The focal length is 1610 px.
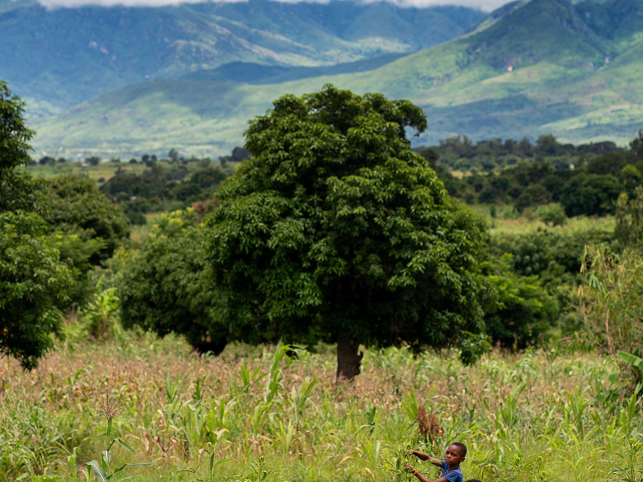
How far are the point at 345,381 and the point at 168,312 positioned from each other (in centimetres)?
2163

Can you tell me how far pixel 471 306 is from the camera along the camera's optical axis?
31.5m

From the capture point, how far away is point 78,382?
27093mm

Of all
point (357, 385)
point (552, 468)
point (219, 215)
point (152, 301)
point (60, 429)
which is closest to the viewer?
point (552, 468)

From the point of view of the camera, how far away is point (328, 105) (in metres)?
33.6

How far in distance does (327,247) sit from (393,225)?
1306 millimetres

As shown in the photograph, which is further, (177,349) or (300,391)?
(177,349)

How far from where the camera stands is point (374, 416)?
20.0 m

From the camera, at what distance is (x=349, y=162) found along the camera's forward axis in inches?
1269

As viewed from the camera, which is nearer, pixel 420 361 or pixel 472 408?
pixel 472 408

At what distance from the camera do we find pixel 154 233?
6761 cm

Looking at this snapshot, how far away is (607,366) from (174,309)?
2062cm

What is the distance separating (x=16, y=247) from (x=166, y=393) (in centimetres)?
551

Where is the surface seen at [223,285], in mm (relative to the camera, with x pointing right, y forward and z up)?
(-1981, 32335, -897)

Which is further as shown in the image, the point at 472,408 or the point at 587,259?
the point at 587,259

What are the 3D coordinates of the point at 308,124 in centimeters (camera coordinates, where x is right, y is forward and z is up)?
(-26, 3215, 232)

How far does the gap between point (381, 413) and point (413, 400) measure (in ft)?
3.67

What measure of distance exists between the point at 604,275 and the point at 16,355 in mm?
12484

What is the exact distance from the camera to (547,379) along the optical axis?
2938 cm

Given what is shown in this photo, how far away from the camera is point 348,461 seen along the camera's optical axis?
59.0 ft

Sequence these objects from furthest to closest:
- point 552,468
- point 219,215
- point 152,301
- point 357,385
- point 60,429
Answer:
point 152,301
point 219,215
point 357,385
point 60,429
point 552,468

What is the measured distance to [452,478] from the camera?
991 cm

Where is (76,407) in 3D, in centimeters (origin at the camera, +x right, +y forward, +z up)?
(-374, 2445, -255)
